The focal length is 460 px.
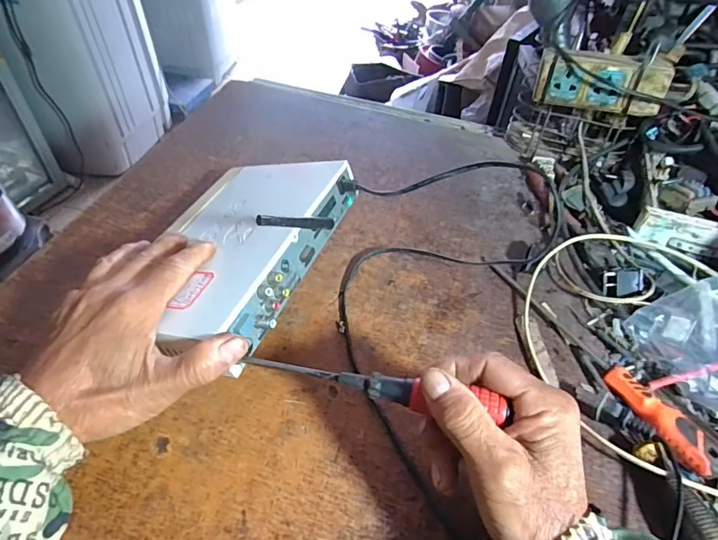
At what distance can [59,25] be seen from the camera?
4.865ft

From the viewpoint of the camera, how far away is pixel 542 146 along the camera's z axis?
2.058 feet

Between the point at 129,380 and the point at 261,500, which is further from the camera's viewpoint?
the point at 261,500

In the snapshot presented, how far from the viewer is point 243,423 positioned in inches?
13.48

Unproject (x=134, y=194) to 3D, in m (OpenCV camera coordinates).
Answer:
(-0.246, -0.083, 0.503)

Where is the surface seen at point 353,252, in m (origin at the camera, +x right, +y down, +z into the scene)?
(-0.005, -0.017, 0.471)

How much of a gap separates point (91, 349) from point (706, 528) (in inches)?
15.70

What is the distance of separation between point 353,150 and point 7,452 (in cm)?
47.5

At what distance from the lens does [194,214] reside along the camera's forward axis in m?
0.43

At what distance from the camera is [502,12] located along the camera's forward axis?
2034mm

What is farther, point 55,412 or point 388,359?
point 388,359

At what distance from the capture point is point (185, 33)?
225.9 cm

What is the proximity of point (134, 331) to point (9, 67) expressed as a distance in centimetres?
167.5

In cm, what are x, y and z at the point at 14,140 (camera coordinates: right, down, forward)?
(-134.6, -50.7, 179.5)

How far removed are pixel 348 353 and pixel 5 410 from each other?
230 millimetres

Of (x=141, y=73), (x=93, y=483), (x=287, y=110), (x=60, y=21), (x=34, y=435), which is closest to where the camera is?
(x=34, y=435)

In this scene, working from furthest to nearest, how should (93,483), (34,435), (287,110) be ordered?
(287,110), (93,483), (34,435)

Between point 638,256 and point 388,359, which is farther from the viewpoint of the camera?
point 638,256

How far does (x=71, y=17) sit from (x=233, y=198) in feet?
5.06

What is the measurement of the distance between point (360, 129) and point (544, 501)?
0.52 metres

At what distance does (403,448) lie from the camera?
13.28 inches

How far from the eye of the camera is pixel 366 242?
483 mm

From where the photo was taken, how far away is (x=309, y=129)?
2.038 ft
